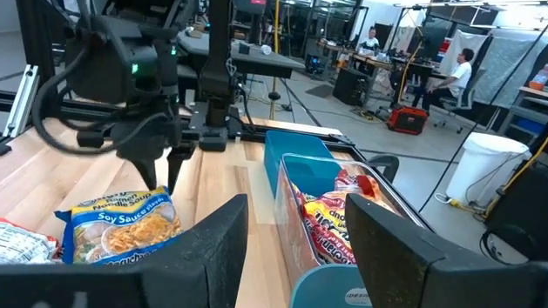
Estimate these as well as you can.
* **the teal bin at [297, 167] z distance from camera (centimetres):** 46.8
* **range to the surface at [449, 10] (centimetres):** 415.0
* **depth reading for the surface at [51, 91] (centimetres):** 60.5
* **relative depth the surface at [472, 28] wrt the surface at [238, 269] (centimetres):** 402.1
* **nearer the camera, the surface at [108, 211] or the surface at [391, 256]:** surface at [391, 256]
